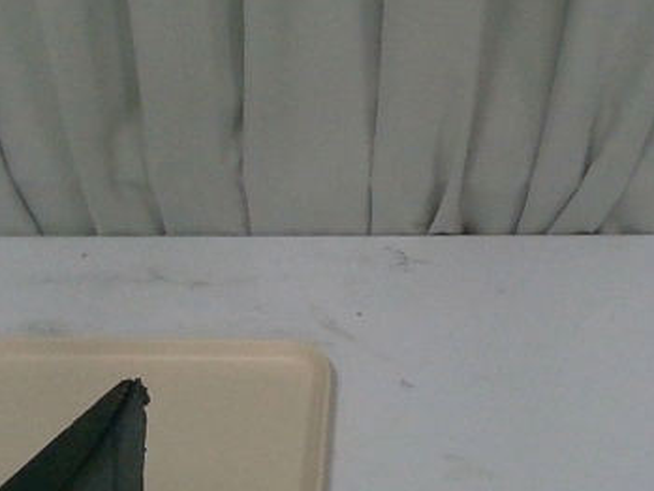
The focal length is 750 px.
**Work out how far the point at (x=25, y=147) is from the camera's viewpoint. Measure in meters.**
Approximately 0.573 m.

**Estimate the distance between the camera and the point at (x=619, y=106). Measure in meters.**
Somewhere near 0.516 m.

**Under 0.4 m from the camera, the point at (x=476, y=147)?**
Nope

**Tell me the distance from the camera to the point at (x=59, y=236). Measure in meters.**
The point at (x=59, y=236) sits about 0.630 m away.

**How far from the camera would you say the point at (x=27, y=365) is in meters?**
It's roughly 0.497 m from the lens.

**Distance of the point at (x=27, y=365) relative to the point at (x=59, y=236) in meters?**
About 0.161 m, straight-line.

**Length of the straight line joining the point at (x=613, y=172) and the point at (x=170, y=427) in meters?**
Roughly 0.361 m.

